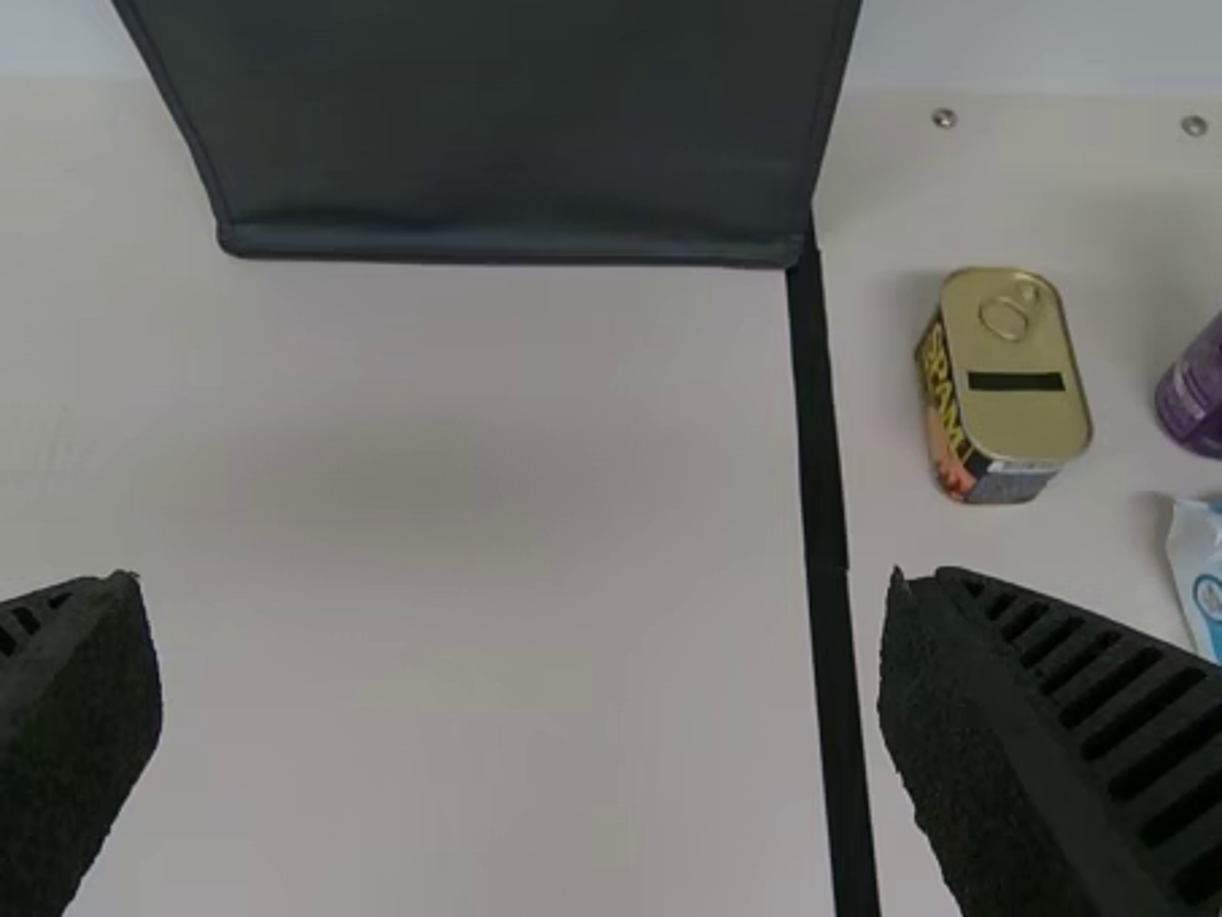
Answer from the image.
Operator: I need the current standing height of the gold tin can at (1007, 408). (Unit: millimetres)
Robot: About 48 mm.
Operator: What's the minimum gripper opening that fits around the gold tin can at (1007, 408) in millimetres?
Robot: About 63 mm.
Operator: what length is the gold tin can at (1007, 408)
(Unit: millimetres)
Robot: About 109 mm.
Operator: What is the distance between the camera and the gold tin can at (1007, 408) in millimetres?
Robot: About 454 mm.
